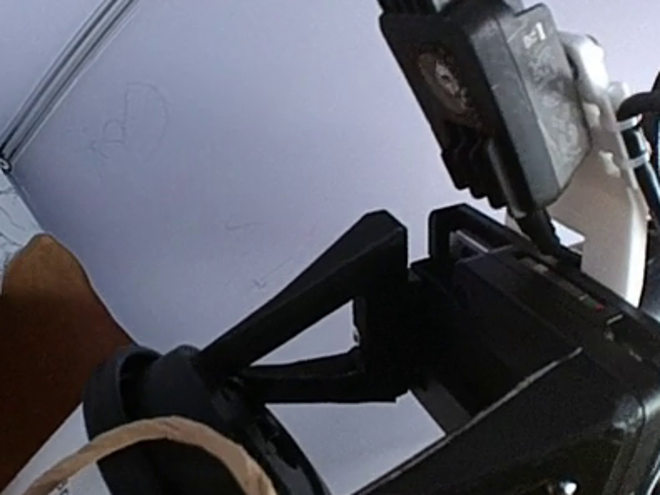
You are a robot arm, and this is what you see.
<question>Which is nearest the camera out of the surface at (642, 189) and the surface at (226, 117)?
A. the surface at (642, 189)
B. the surface at (226, 117)</question>
<answer>A.</answer>
<question>what is distance of the surface at (112, 293) to the camera
A. 792 millimeters
B. 1508 millimeters</question>
<answer>A.</answer>
<question>Quick check: how far is the surface at (289, 208) from the surface at (112, 293)?
A. 189 millimeters
B. 303 millimeters</question>
<answer>B.</answer>
<question>Depth reading at the surface at (289, 208)?
A. 428 millimeters
B. 254 millimeters
C. 723 millimeters</question>
<answer>C.</answer>
<question>Depth reading at the surface at (71, 10)?
A. 499 millimeters
B. 704 millimeters
C. 991 millimeters
D. 1397 millimeters</question>
<answer>B.</answer>
